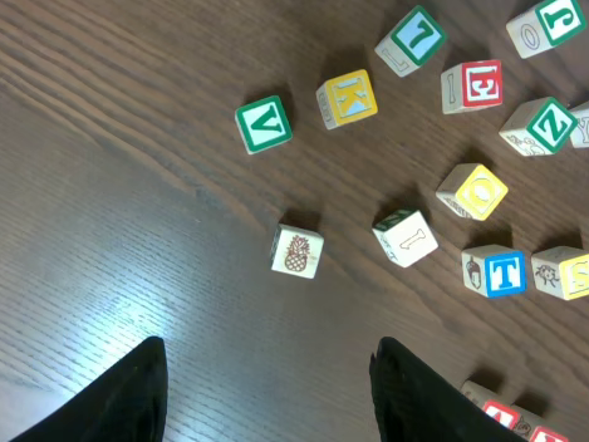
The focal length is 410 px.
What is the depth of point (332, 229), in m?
0.310
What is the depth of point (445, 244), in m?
0.319
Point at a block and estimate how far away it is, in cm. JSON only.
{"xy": [412, 42], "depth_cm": 27.1}
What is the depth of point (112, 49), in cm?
28.5
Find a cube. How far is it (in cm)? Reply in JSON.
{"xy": [471, 191], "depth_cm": 28.5}
